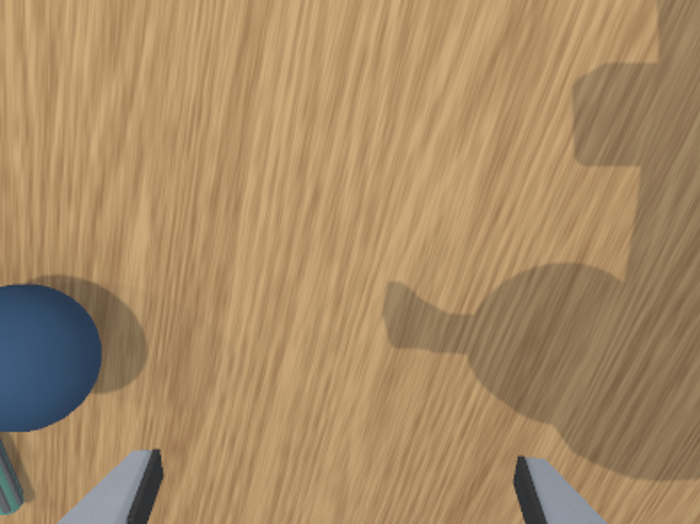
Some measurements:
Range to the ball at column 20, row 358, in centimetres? 27.2
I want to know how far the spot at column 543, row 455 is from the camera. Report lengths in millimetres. 376
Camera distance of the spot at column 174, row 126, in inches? 11.5
